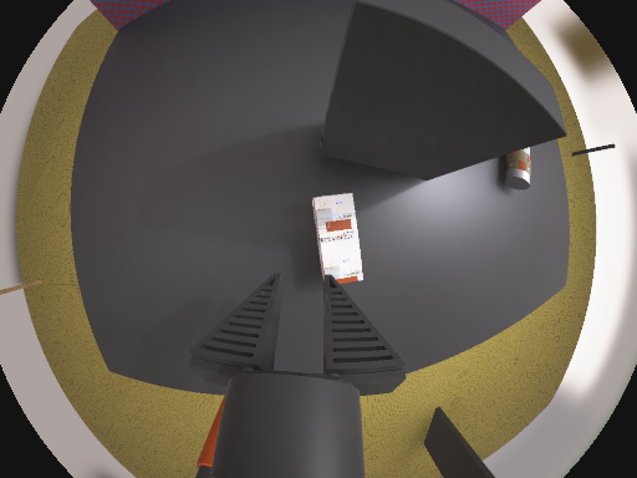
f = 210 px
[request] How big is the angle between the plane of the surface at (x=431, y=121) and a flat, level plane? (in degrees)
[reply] Around 90°
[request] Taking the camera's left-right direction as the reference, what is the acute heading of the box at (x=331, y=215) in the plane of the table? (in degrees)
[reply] Around 82°
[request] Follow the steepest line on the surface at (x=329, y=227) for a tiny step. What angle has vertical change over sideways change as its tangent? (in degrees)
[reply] Around 0°
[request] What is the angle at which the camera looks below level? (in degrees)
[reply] Around 85°
